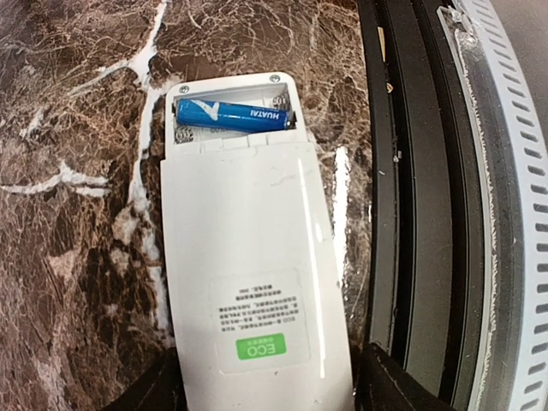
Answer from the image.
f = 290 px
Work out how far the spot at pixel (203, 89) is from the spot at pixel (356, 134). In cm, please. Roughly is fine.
7cm.
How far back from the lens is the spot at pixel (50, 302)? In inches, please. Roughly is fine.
4in.
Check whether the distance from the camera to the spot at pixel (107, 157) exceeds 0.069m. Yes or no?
Yes.
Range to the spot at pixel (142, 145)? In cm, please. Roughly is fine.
12cm.
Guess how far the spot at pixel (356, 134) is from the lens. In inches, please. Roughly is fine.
5in.
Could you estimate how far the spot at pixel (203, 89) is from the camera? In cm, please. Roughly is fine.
11cm.
